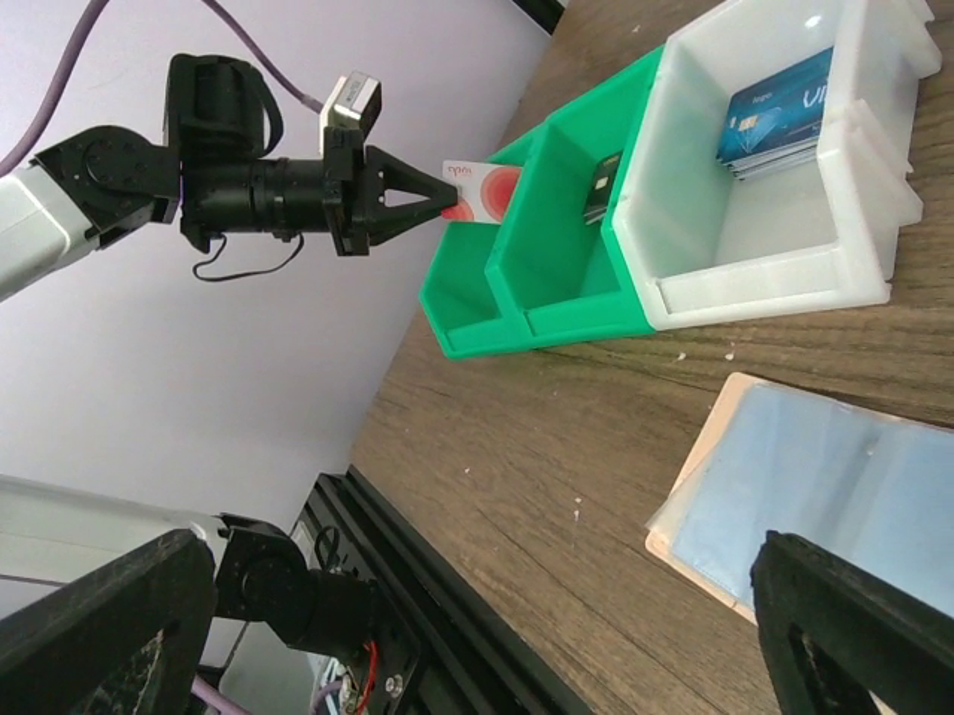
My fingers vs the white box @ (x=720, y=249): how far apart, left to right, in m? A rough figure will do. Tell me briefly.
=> Just about 0.15 metres right.
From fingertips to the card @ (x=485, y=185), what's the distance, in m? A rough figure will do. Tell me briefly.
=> Approximately 0.43 metres.
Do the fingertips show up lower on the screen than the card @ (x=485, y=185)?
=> Yes.
